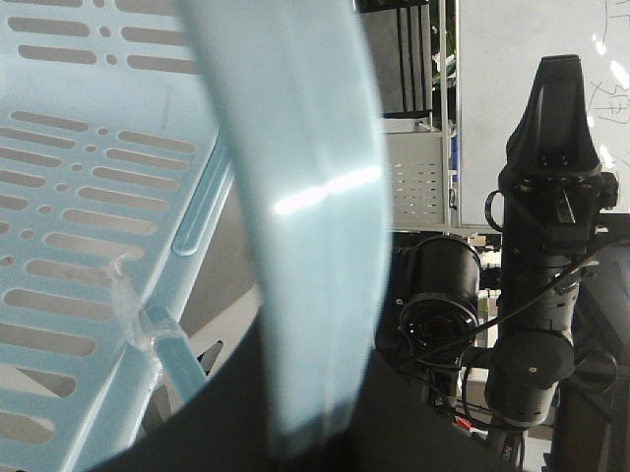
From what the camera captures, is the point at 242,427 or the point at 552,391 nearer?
the point at 242,427

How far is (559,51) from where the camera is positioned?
162.5cm

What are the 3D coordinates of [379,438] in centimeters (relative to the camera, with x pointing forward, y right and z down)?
(6.5, 1.0, 3.0)

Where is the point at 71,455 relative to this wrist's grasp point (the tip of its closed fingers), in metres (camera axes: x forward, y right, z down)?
(0.054, -0.083, 0.055)

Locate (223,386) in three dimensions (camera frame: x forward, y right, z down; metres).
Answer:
(0.079, -0.013, 0.028)

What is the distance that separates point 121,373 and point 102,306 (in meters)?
0.04

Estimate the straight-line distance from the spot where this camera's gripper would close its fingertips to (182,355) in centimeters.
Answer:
8.1

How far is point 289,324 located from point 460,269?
0.39 m

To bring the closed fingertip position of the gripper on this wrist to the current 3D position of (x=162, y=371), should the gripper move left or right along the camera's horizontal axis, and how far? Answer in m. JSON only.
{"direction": "left", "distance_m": 0.055}

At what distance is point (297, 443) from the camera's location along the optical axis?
0.227 feet

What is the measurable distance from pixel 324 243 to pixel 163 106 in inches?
10.98

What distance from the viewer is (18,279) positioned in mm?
228

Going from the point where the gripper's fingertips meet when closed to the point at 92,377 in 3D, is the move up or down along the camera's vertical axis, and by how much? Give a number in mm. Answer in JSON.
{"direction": "down", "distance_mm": 34}

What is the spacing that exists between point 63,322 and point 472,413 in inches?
14.03

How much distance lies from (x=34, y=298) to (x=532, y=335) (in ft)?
1.11

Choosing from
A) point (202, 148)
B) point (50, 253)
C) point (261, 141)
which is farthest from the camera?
point (202, 148)

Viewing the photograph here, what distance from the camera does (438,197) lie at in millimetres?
2035

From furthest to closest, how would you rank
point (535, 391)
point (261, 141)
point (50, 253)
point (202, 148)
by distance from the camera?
point (535, 391)
point (202, 148)
point (50, 253)
point (261, 141)

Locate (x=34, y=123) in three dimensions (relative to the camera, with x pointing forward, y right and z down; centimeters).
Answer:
(31.1, -17.0, -5.9)

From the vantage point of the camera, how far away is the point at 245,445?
6.2 cm

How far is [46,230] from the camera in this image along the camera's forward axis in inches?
10.00

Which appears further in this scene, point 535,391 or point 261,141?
point 535,391

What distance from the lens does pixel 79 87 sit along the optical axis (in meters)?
0.32

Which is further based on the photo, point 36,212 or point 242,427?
point 36,212

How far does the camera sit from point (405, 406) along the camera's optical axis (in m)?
0.07

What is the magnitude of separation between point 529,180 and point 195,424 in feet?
1.02

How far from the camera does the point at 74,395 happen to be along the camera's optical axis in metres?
0.19
